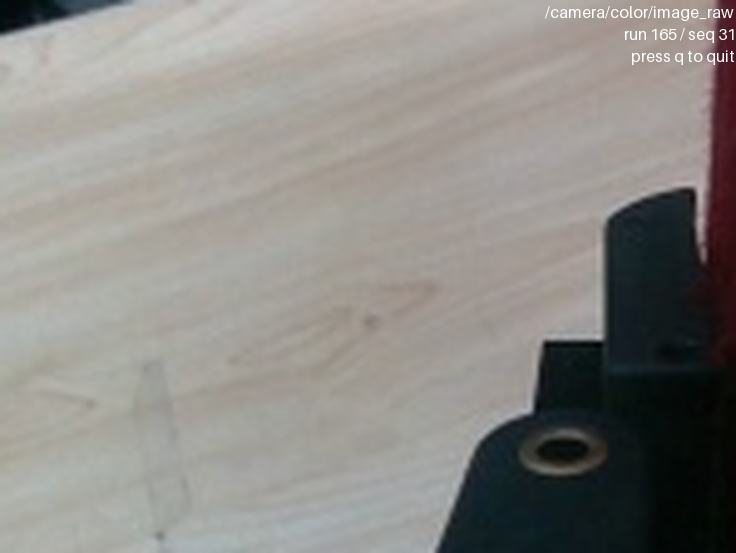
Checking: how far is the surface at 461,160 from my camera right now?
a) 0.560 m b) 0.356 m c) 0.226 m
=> b)
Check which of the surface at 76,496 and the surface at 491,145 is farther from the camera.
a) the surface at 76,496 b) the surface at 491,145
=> b)
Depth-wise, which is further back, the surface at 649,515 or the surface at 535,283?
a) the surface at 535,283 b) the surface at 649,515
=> a)
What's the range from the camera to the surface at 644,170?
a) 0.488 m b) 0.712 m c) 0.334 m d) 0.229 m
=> c)
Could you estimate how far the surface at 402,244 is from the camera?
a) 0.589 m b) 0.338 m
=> b)
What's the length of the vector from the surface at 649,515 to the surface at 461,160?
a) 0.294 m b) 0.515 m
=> a)
